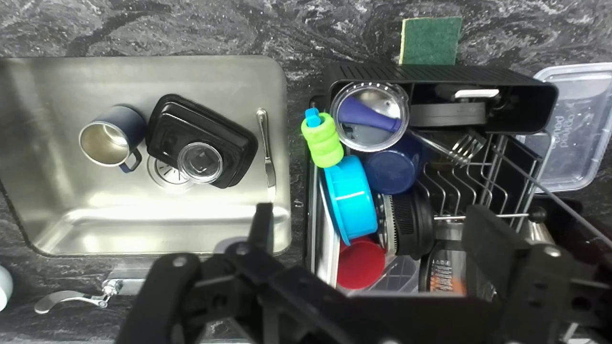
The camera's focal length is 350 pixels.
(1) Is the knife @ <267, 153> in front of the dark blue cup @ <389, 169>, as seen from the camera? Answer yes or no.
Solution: No
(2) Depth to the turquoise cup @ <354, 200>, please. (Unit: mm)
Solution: Approximately 400 mm.
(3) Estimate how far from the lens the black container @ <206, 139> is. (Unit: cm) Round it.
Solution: Maybe 69 cm.
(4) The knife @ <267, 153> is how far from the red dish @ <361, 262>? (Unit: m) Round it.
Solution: It's about 0.35 m.
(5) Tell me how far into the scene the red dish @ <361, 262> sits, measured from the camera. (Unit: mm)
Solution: Roughly 495 mm.
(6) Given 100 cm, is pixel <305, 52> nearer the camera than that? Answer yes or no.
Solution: Yes
